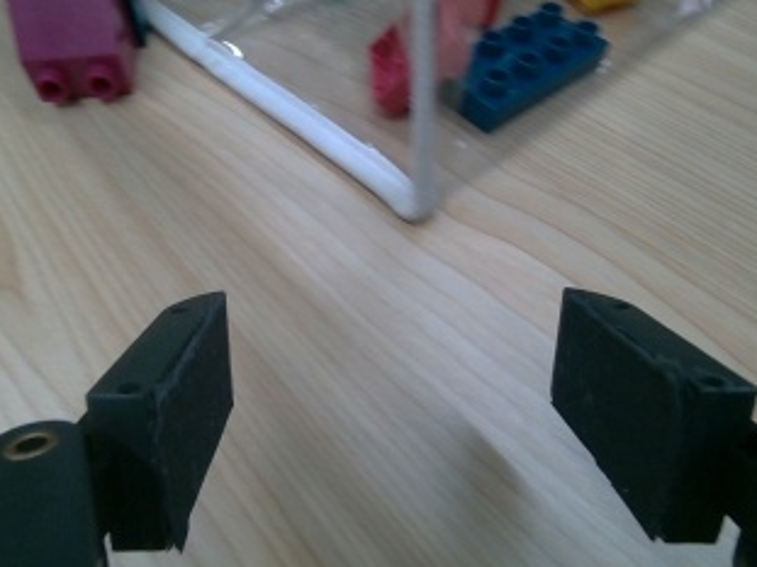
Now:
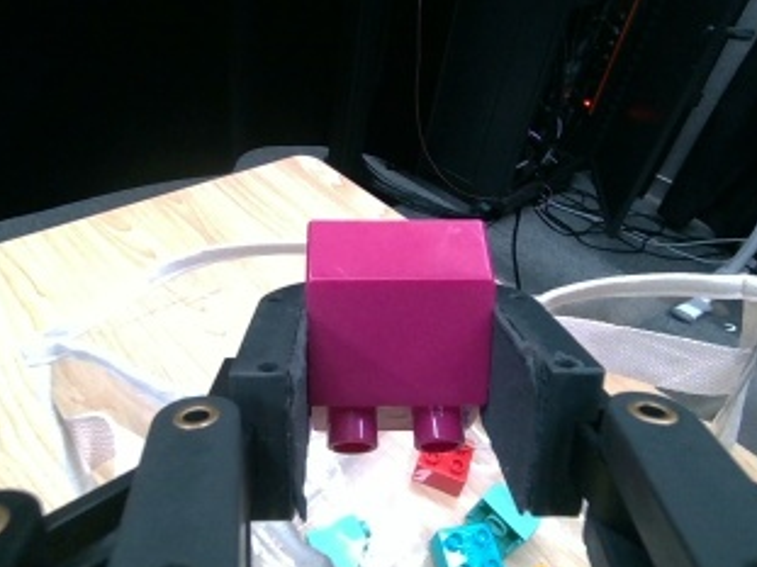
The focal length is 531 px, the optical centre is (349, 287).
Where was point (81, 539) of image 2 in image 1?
on the gripper
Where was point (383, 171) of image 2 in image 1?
out of view
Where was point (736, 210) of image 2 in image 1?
out of view
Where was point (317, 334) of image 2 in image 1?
moved
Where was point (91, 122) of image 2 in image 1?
out of view
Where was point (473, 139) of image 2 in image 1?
out of view
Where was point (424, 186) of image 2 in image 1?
out of view
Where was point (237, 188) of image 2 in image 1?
out of view
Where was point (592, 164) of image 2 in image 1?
out of view
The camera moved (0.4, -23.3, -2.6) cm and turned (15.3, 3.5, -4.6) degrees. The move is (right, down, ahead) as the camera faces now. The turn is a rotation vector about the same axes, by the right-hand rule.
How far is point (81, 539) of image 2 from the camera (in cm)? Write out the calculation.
Same point in image 1: it moves with the camera, so can't triangulate
Depth ≈ 5.8 cm
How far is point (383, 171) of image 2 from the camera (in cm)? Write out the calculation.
Same point in image 1: out of view, so can't triangulate
Depth ≈ 177.4 cm
